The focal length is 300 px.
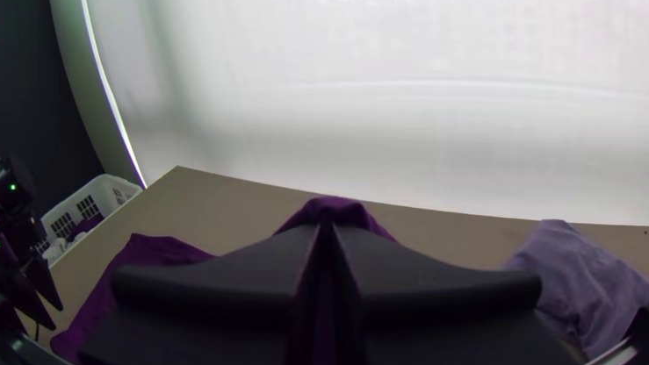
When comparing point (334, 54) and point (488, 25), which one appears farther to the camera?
point (334, 54)

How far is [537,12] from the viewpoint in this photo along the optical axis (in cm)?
29.9

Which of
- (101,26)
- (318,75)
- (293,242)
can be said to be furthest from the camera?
(101,26)

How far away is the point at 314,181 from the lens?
2.198 feet

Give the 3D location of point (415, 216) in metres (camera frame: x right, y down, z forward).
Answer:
(0.159, 0.061, 0.509)

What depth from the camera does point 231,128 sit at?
70.4 cm

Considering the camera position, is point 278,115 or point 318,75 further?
point 278,115

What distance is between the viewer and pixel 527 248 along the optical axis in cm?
34.4

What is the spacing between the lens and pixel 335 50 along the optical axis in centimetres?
48.1

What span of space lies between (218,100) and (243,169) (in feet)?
0.630

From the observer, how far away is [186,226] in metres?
0.604

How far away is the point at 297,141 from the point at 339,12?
284mm

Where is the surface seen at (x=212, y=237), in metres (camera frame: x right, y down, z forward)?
(-0.221, 0.112, 0.562)

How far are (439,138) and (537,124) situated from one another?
174 mm

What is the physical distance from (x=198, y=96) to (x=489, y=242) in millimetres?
714

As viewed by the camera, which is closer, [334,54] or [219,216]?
[334,54]

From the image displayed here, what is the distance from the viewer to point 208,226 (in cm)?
59.1

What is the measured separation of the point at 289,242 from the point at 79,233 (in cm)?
106.9

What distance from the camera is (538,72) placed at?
1.138ft

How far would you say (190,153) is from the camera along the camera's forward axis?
84.6 cm

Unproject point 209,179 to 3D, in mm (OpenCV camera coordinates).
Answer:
(-305, -3, 763)

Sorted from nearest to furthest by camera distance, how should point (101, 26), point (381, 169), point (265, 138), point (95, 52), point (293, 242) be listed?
1. point (293, 242)
2. point (381, 169)
3. point (265, 138)
4. point (101, 26)
5. point (95, 52)

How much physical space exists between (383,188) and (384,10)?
1.101ft
